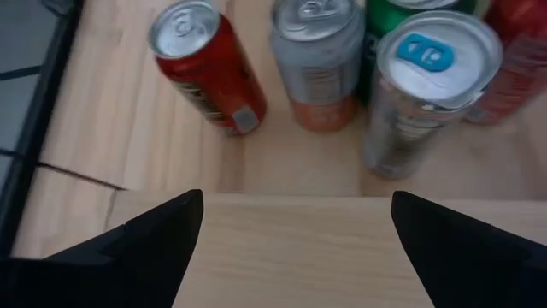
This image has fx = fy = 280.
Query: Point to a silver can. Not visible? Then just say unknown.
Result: (320, 59)
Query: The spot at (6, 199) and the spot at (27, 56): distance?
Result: Approximately 23.0 cm.
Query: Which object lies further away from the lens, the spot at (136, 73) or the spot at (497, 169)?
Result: I'd go with the spot at (136, 73).
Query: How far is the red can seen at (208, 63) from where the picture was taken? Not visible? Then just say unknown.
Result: It's about 19.3 cm away.
